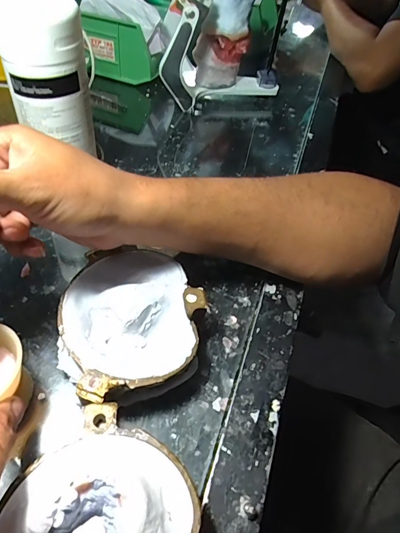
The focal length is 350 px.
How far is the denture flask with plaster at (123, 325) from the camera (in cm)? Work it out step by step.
Edges: (132, 248), (133, 392)
Actual size ~ 10.4 cm
Size in pixels = sqrt((133 - 132)**2 + (392 - 248)**2) = 144 px
Depth = focal length * actual size / size in pixels = 350 * 10.4 / 144 = 25.3 cm
